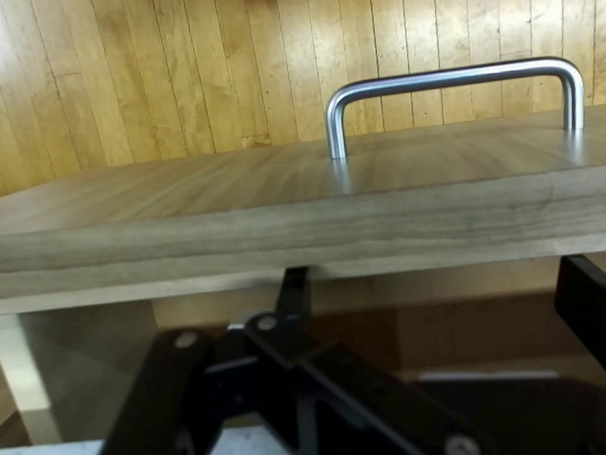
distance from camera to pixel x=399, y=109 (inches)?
35.3 in
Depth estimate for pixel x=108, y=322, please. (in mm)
221 mm
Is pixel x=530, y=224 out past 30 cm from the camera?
nope
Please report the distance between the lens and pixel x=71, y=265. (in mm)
155 mm
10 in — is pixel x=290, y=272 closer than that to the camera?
yep
